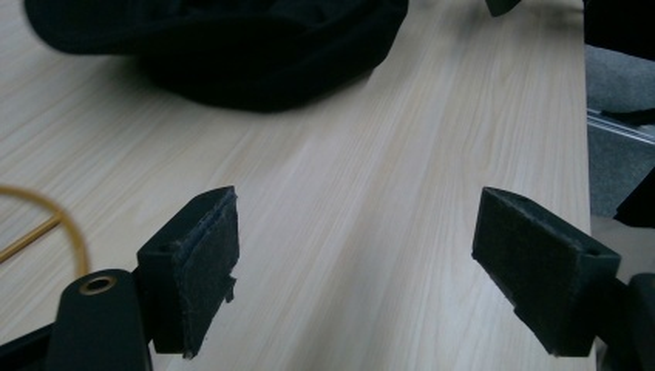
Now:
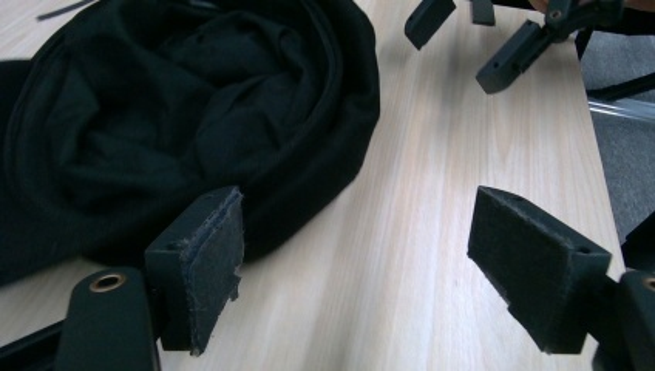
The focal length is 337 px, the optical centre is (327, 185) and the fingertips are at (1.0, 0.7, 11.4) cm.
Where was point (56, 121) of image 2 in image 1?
out of view
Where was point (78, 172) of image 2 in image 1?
[173, 17]
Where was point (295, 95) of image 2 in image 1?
out of view
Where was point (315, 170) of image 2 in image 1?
[354, 36]
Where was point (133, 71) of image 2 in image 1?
out of view
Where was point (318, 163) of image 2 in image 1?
[356, 31]
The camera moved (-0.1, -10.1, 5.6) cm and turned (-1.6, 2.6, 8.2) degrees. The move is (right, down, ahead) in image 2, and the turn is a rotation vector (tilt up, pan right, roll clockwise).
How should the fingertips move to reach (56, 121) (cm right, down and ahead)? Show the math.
Same point in image 1: out of view, so can't triangulate
Depth ≈ 19.1 cm
Right of the camera ≈ -15.6 cm
Down from the camera ≈ -3.7 cm
Offset = (right, down, depth) − fingertips = (-15.6, -3.7, 19.1) − (1.0, 0.7, 11.4) = (-16.6, -4.4, 7.7) cm
Between the fingers? no
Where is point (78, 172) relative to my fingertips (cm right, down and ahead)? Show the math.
Same point in image 1: (173, 17)
Lens distortion: small
Corrected for the turn = (173, 17) rotated by (1.6, -2.6, -8.2) degrees = (128, 27)
Disparity in y = 27 − 172 = -145 px
Pixels from centre = 27 − 185 = -158 px
Depth = (focal length × move down − pixels from centre × move ahead) / disparity = (337 × (-10.1) − (-158) × 5.6) / (-145) = (-3403.7 − (-884.8)) / (-145) = -2518.9 / (-145) = 17.4 cm
Right of the camera ≈ -13.1 cm
Down from the camera ≈ -0.7 cm
Offset = (right, down, depth) − fingertips = (-13.1, -0.7, 17.4) − (1.0, 0.7, 11.4) = (-14.1, -1.4, 6.0) cm
Between the fingers? no
